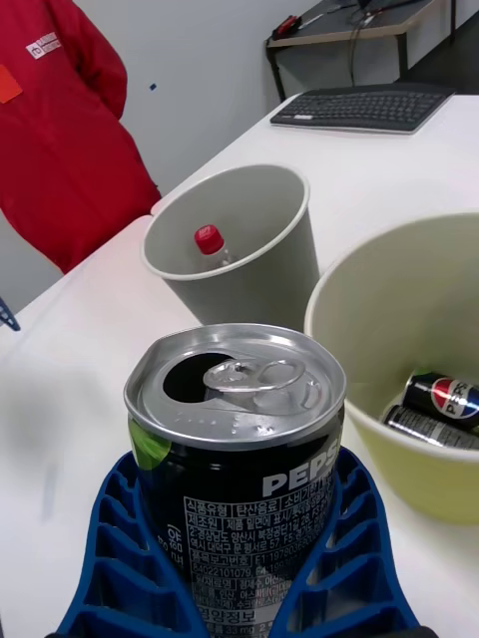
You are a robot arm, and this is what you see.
Q1. Estimate the camera's range to the surface at <72, 330>.
A1. roughly 795 millimetres

Q2. Estimate the camera's range to the keyboard at <360, 108>.
A2. roughly 928 millimetres

Q3. Estimate the camera's range to the green bin at <420, 300>.
A3. roughly 374 millimetres

Q4. Estimate the camera's range to the surface at <228, 45>.
A4. roughly 1885 millimetres

